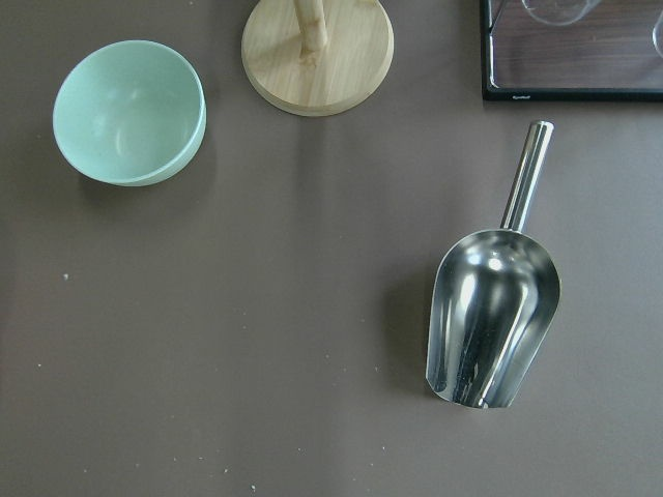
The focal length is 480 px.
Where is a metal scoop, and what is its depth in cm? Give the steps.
Position in the image: (495, 294)
Edges: (468, 405), (539, 121)
Size in the image = sqrt((539 - 468)**2 + (405 - 121)**2) = 293 px
Physical size ~ 23.5 cm
Distance = focal length * physical size / size in the image = 480 * 23.5 / 293 = 38.5 cm
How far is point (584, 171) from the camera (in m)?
0.435
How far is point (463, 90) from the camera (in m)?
0.459
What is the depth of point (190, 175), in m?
0.460
